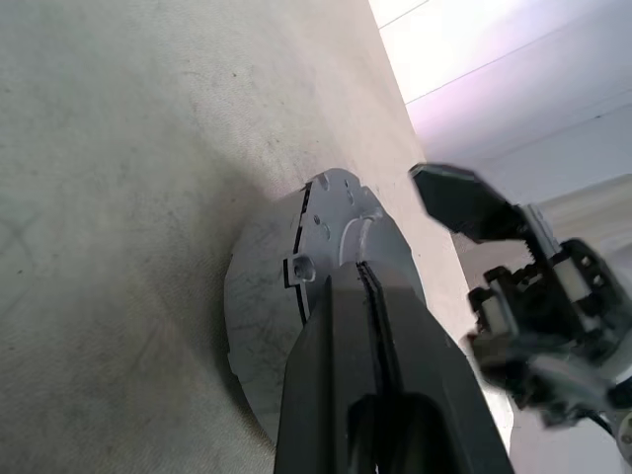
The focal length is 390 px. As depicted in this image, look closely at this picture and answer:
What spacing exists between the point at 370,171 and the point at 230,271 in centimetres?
21.7

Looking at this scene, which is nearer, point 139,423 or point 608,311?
point 139,423

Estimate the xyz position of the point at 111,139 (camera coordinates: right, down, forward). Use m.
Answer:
(-0.056, -0.028, 0.106)

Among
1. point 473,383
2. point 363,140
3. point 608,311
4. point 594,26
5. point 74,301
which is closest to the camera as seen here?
point 473,383

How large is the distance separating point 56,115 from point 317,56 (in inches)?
9.20

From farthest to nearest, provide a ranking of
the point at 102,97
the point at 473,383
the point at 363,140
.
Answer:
the point at 363,140, the point at 102,97, the point at 473,383

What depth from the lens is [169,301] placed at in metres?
0.105

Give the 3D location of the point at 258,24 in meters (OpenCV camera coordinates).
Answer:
(-0.032, -0.123, 0.218)

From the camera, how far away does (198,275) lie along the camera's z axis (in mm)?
118

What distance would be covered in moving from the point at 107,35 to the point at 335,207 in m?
0.089

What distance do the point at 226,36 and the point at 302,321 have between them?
0.151 meters

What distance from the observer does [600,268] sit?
0.163 meters

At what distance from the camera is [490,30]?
2.827 ft

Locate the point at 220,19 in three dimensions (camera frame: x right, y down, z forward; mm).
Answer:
(-45, -105, 182)

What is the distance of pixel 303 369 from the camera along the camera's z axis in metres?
0.063

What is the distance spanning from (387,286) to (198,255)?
6.7 centimetres

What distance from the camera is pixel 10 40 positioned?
0.090m

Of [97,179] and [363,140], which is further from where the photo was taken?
[363,140]

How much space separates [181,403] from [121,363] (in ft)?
0.065

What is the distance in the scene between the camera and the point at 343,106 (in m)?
0.309

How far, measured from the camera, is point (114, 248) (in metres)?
0.096

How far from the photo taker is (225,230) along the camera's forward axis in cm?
13.8

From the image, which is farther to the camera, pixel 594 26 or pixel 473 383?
pixel 594 26
